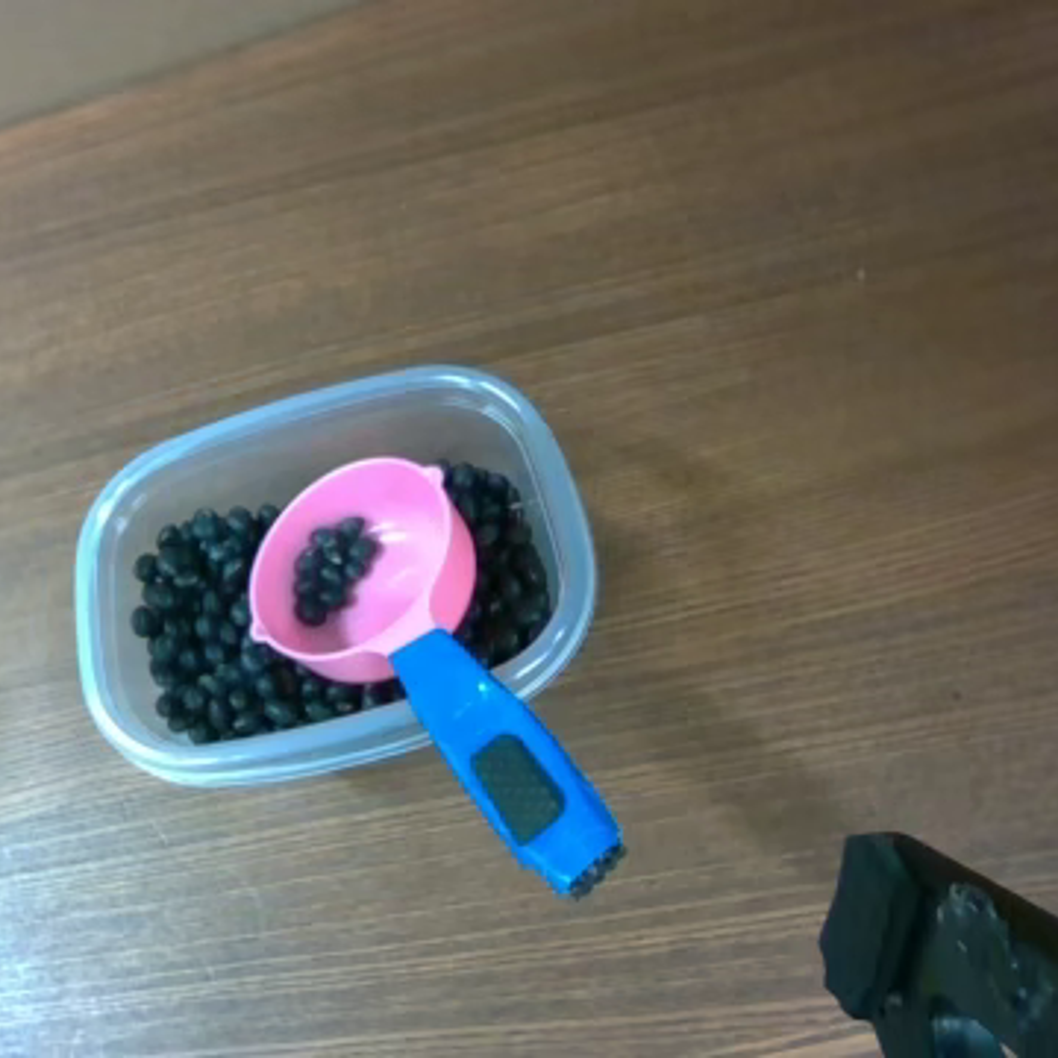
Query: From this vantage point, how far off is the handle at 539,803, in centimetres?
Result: The depth is 22.7 cm.
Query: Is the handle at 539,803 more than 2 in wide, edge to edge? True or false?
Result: False.
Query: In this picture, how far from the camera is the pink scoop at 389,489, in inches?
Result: It's roughly 12.7 in from the lens.
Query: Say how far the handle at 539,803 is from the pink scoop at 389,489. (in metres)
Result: My estimate is 0.129 m.
